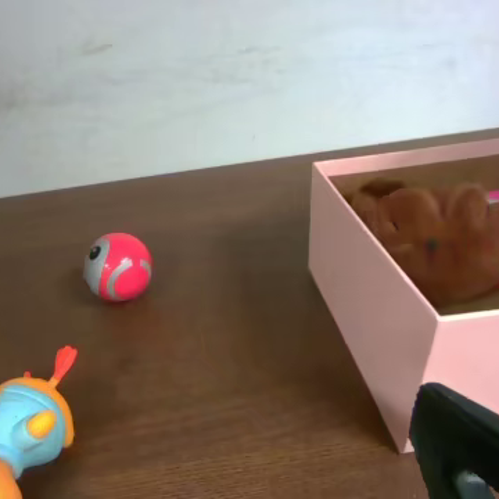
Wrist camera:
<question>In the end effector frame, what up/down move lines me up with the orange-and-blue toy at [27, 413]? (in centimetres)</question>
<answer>11.8 cm down</answer>
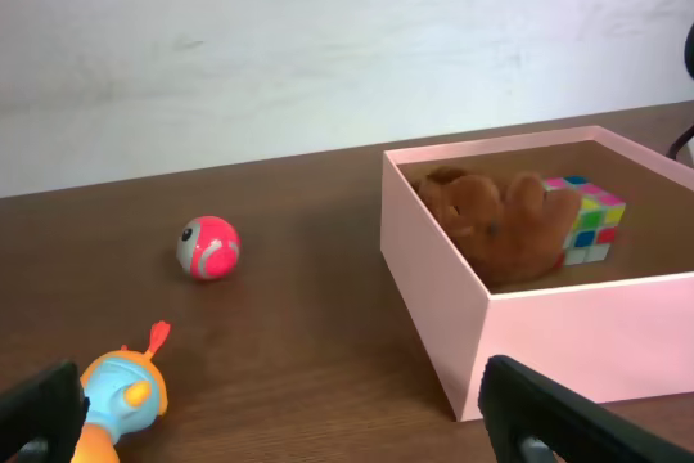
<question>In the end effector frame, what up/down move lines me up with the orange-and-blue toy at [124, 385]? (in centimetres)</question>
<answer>11.8 cm down</answer>
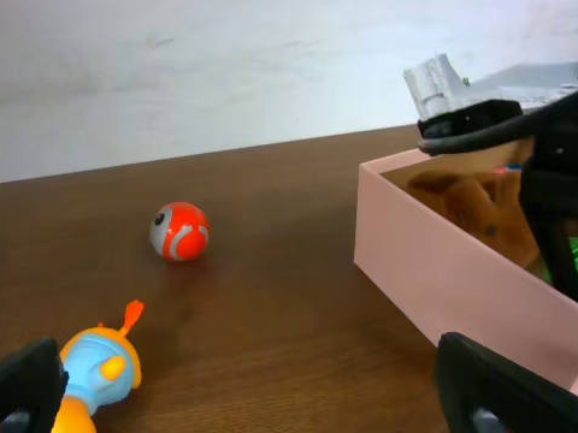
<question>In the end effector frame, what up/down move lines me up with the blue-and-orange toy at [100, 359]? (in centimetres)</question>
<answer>11.5 cm down</answer>
